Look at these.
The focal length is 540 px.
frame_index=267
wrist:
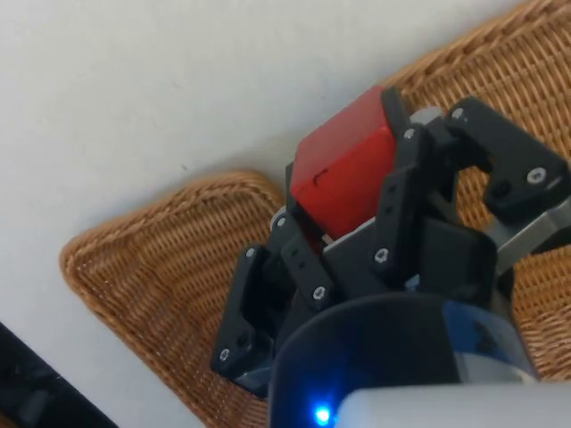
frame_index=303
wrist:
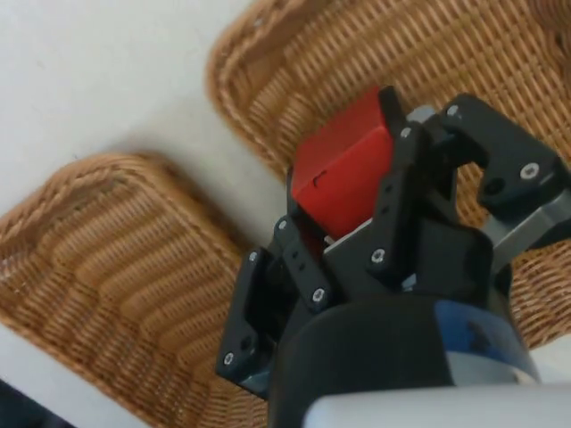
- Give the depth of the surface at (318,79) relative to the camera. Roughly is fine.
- Close to 33 centimeters.
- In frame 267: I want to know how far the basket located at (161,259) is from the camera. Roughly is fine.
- About 48 centimeters from the camera.
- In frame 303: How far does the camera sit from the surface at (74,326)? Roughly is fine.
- I'd estimate 45 centimeters.
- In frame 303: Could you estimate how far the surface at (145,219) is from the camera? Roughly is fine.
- Somewhere near 41 centimeters.
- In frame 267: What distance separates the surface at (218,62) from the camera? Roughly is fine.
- It's 39 centimeters away.
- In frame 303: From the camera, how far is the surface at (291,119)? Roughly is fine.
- That's 32 centimeters.
